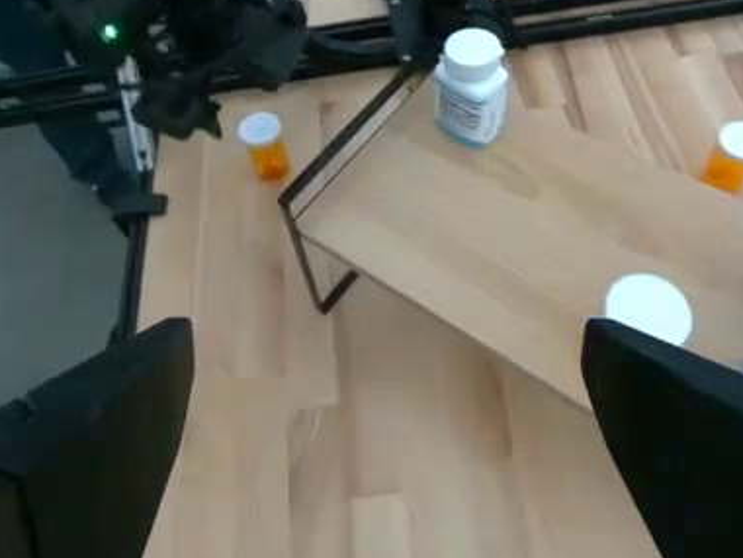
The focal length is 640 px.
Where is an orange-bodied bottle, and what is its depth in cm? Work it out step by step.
Pixel: (259, 130)
Opposite edges: (255, 115), (276, 178)
Size in the image = sqrt((276 - 255)^2 + (178 - 115)^2) = 66 px
Real size ≈ 7.3 cm
Distance = focal length * real size / size in the image = 640 * 7.3 / 66 = 70.8 cm
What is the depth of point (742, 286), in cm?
40.9
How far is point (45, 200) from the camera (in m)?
1.88
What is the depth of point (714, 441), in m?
0.07
